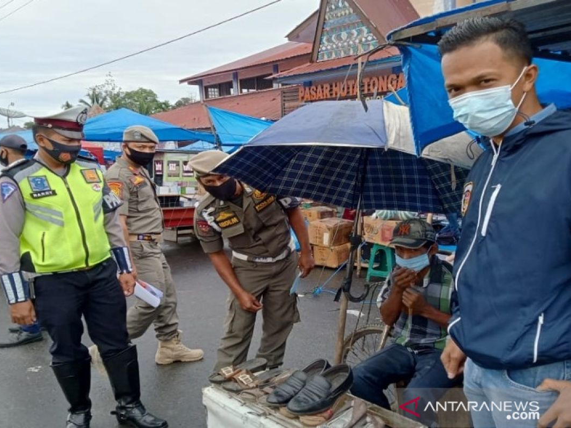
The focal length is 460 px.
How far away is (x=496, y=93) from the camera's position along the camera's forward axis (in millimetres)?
1411

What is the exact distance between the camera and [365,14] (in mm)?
10070

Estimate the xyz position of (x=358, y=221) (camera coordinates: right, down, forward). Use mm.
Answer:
(469, 50, 2964)

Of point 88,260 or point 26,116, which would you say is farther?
point 26,116

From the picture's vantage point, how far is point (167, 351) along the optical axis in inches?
165

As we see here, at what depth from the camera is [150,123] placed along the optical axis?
8664mm

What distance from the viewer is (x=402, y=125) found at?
2.23 metres

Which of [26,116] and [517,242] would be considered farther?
[26,116]

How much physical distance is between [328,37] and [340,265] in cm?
663

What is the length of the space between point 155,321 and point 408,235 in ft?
8.42

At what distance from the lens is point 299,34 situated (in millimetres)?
15235

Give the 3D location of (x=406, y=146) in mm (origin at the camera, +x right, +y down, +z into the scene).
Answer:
(574, -321, 2180)

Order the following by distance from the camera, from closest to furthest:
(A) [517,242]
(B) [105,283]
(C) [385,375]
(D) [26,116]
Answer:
(A) [517,242] → (C) [385,375] → (B) [105,283] → (D) [26,116]

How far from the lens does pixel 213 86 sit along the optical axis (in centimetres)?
2133

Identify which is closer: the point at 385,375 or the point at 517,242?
the point at 517,242

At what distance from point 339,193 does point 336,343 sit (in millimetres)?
1014

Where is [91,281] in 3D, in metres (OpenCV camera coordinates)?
(-1.22, 0.42, 2.95)

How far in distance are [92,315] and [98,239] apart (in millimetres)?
506

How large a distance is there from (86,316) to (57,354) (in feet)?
0.90

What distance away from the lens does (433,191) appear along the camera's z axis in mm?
2993

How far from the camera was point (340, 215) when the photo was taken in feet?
27.6

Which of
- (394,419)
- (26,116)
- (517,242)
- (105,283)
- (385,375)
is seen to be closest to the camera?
(517,242)

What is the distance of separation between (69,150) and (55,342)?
1.19 meters
